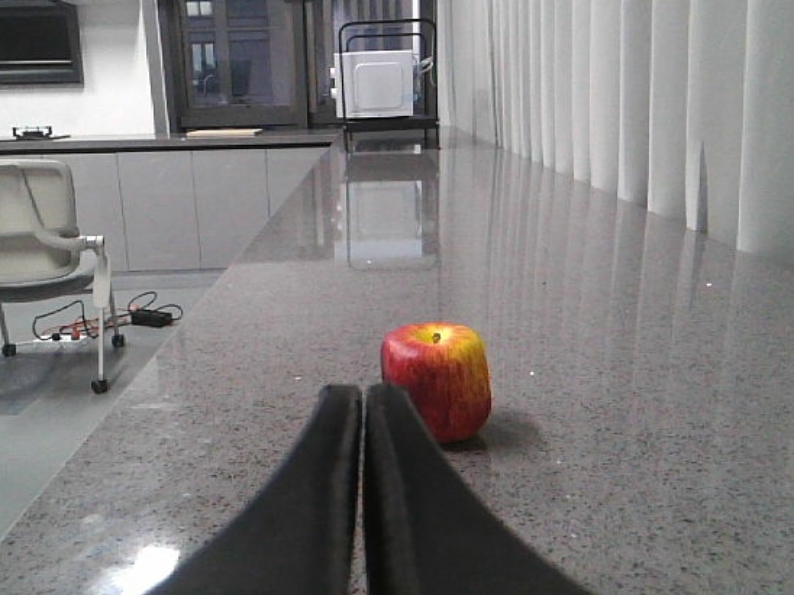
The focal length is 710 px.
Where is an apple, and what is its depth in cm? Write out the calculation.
Location: (438, 378)
Opposite edges: (430, 321), (442, 444)
Span in the image = sqrt((442 - 430)**2 + (444 - 321)**2) = 124 px
Real span ~ 7.7 cm
Distance from the camera = focal length * real span / span in the image = 710 * 7.7 / 124 = 44.1 cm
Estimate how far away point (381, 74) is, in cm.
286.8
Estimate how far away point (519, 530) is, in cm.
34.9
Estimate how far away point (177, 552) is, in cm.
34.5
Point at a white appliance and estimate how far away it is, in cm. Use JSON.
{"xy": [374, 81], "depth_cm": 287.2}
